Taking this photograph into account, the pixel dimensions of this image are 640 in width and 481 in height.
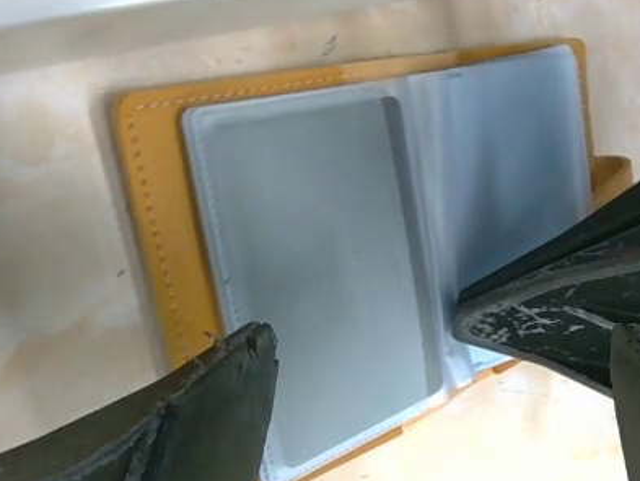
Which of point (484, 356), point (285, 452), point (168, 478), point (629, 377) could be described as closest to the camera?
point (168, 478)

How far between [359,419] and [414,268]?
44mm

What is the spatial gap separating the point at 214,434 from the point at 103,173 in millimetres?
71

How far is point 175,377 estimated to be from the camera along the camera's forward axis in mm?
117

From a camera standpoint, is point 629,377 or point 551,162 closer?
point 629,377

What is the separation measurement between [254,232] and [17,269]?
0.05 m

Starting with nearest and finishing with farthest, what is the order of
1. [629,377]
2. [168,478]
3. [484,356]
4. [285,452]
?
[168,478] < [629,377] < [285,452] < [484,356]

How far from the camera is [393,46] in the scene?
0.20 metres

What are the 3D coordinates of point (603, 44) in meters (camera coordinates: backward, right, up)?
(-0.246, 0.104, 0.072)

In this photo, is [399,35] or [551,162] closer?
[399,35]

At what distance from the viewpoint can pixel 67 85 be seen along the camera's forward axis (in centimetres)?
15.5

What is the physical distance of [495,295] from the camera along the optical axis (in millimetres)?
189

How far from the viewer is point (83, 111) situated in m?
0.16

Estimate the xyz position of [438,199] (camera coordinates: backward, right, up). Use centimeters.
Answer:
(-19.8, 3.4, 1.2)

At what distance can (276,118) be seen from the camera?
17.7 cm

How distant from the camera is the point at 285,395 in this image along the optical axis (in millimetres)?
182

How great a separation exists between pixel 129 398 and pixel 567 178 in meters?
0.17

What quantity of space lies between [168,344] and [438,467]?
0.10 metres

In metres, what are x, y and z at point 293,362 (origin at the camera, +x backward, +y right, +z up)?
(-0.183, -0.006, -0.031)

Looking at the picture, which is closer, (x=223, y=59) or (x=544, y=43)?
(x=223, y=59)

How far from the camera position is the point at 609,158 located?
9.57 inches

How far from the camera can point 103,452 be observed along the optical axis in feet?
0.28

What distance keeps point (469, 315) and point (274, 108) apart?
78 millimetres
